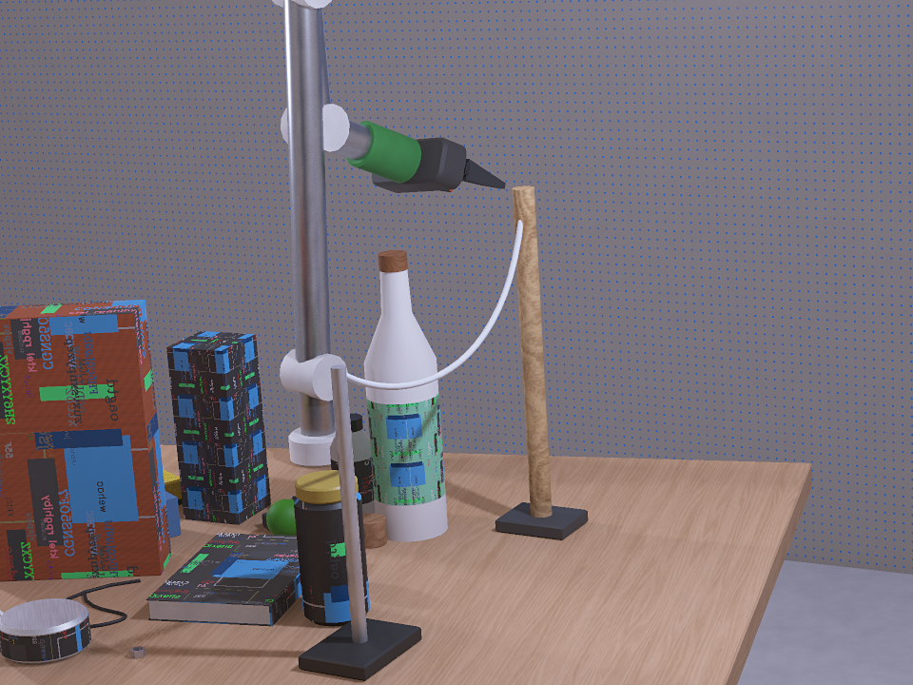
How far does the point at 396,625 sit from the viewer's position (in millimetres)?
1920

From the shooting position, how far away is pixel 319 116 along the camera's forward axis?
2374 millimetres

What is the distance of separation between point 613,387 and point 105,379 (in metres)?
2.598

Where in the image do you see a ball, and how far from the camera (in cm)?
(281, 518), 218.9 cm

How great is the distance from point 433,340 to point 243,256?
0.526 m

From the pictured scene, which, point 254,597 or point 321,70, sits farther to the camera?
point 321,70

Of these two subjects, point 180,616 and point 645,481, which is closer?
point 180,616

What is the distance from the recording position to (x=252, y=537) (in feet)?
7.090

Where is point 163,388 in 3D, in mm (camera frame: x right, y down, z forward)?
(-727, 114, 5156)

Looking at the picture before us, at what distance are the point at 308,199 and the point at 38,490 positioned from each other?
488mm

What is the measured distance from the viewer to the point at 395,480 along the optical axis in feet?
7.106

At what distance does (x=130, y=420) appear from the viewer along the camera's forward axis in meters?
2.088

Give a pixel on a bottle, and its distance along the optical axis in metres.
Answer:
(404,415), 2.146 metres

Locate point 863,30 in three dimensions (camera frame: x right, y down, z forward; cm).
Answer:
(80.6, -61.7, 412.6)

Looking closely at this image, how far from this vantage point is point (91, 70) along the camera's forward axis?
5.011m

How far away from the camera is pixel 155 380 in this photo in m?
5.160

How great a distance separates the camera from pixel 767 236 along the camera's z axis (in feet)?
14.196

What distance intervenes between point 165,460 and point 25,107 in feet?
9.217

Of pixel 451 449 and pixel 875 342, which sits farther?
pixel 451 449
